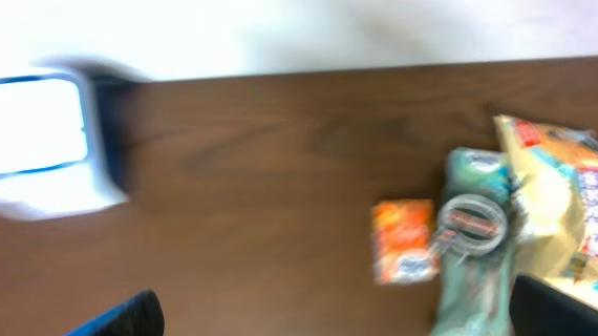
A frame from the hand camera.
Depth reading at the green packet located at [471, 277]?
It's 31.1 cm away.
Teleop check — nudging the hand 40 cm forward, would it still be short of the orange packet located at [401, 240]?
nope
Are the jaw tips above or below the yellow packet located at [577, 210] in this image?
In the image, the jaw tips are below the yellow packet located at [577, 210].
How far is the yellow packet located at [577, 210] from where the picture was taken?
29.4 cm, roughly.
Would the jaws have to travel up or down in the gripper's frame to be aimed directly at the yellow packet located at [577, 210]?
It's down in the gripper's frame.
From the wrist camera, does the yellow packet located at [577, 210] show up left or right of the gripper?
Right, as far as I can tell.
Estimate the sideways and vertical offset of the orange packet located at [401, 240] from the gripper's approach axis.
Shift 6.9 cm right and 11.1 cm down.
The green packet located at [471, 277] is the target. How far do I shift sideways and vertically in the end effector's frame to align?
Go 13.1 cm right and 13.3 cm down.
